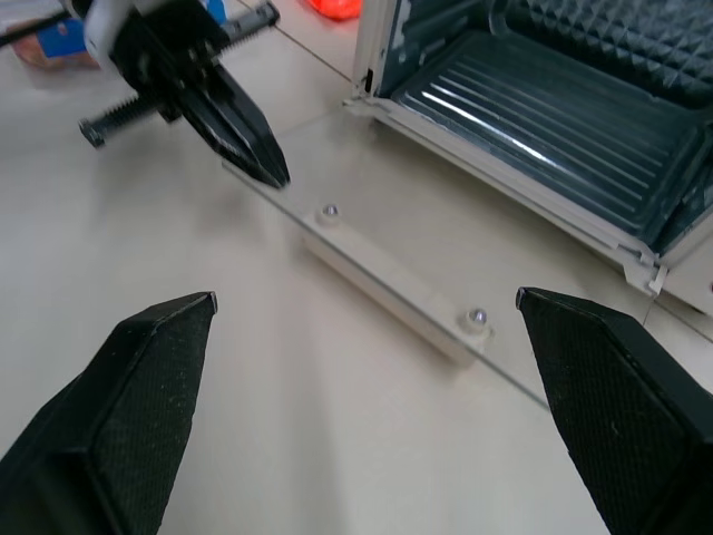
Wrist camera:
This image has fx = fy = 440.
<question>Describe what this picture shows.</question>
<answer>Two dark gripper fingers reach toward the lowered clear door of a small oven-like appliance, while another black and white robot gripper sits near the door's far end.</answer>
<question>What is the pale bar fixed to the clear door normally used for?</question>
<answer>Opening and closing the door</answer>
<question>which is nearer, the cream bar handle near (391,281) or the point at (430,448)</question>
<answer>The point at (430,448)</answer>
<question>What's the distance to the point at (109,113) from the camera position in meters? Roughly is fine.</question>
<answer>0.23 m</answer>
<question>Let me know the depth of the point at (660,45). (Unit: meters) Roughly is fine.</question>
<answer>0.36 m</answer>
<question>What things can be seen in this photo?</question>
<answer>A small open oven-like appliance with a clear door and a pale bar handle, a black and white robot gripper, part of an orange-red object, and two dark gripper fingers on a pale surface.</answer>
